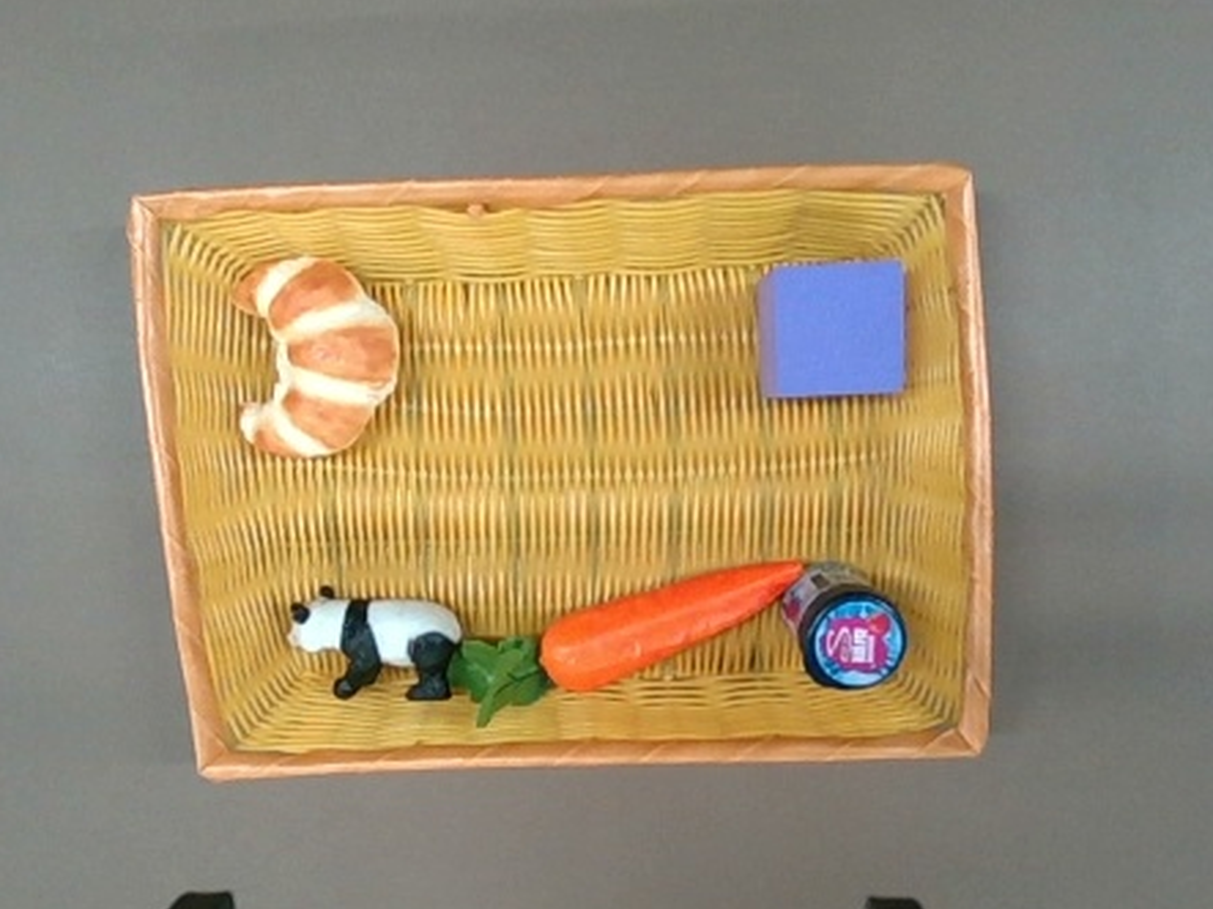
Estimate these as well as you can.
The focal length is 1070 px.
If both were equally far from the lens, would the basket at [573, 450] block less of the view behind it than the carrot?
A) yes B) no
B
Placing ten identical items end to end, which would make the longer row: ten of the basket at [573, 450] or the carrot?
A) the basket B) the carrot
A
